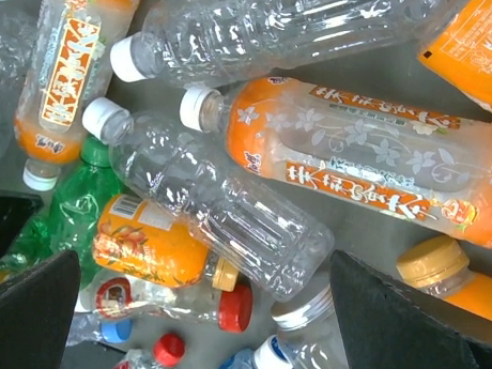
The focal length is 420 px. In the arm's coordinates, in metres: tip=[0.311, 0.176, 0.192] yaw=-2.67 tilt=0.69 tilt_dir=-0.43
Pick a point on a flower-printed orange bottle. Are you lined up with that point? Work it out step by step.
Flower-printed orange bottle: at (473, 181)
Where the gripper would land if lowered vertically: (300, 173)
Error right in the picture ≈ 0.089 m
Error up in the picture ≈ 0.010 m
Picture right, in the arm's axes = (cos(yaw), sin(yaw)) = (cos(-2.67), sin(-2.67)) = (-0.891, -0.454)
Picture up, in the arm's axes = (-sin(yaw), cos(yaw)) = (0.454, -0.891)
Move = error right × picture right + error up × picture up = 0.089 × (-0.891, -0.454) + 0.010 × (0.454, -0.891) = (-0.075, -0.049) m
New position = tip + move = (0.311, 0.176) + (-0.075, -0.049) = (0.236, 0.127) m
Length of the move = √((-0.075)² + (-0.049)²) = 0.090 m
Lined up (within 0.02 m)? 0.090 ≥ 0.02, so no
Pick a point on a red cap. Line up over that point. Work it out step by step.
Red cap: at (234, 310)
Where the gripper would land if lowered vertically: (300, 173)
Error right in the picture ≈ -0.053 m
Error up in the picture ≈ -0.132 m
Picture right, in the arm's axes = (cos(yaw), sin(yaw)) = (cos(-2.67), sin(-2.67)) = (-0.891, -0.454)
Picture up, in the arm's axes = (-sin(yaw), cos(yaw)) = (0.454, -0.891)
Move = error right × picture right + error up × picture up = -0.053 × (-0.891, -0.454) + (-0.132) × (0.454, -0.891) = (-0.013, 0.142) m
New position = tip + move = (0.311, 0.176) + (-0.013, 0.142) = (0.298, 0.318) m
Length of the move = √((-0.013)² + 0.142²) = 0.143 m
Lined up before moving (within 0.02 m)? 0.143 ≥ 0.02, so no
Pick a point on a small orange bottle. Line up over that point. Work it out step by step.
Small orange bottle: at (434, 266)
Where the gripper would land if lowered vertically: (300, 173)
Error right in the picture ≈ 0.082 m
Error up in the picture ≈ -0.053 m
Picture right, in the arm's axes = (cos(yaw), sin(yaw)) = (cos(-2.67), sin(-2.67)) = (-0.891, -0.454)
Picture up, in the arm's axes = (-sin(yaw), cos(yaw)) = (0.454, -0.891)
Move = error right × picture right + error up × picture up = 0.082 × (-0.891, -0.454) + (-0.053) × (0.454, -0.891) = (-0.097, 0.010) m
New position = tip + move = (0.311, 0.176) + (-0.097, 0.010) = (0.214, 0.186) m
Length of the move = √((-0.097)² + 0.010²) = 0.098 m
Lined up before moving (within 0.02 m)? 0.098 ≥ 0.02, so no
